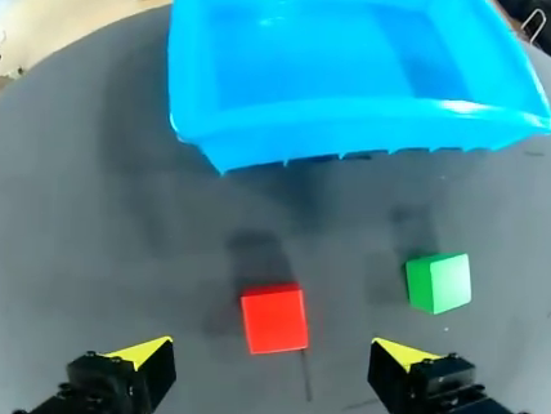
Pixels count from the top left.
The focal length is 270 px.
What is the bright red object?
A red cube
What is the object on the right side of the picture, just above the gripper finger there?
It is a small green cube.
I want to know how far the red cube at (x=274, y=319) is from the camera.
~0.120 m.
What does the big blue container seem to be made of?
Plastic
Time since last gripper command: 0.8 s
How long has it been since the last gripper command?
0.8 seconds
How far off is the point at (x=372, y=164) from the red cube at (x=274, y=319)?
~0.108 m.
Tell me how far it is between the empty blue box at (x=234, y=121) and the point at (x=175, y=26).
~0.061 m.
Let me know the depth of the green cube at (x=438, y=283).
~0.122 m.
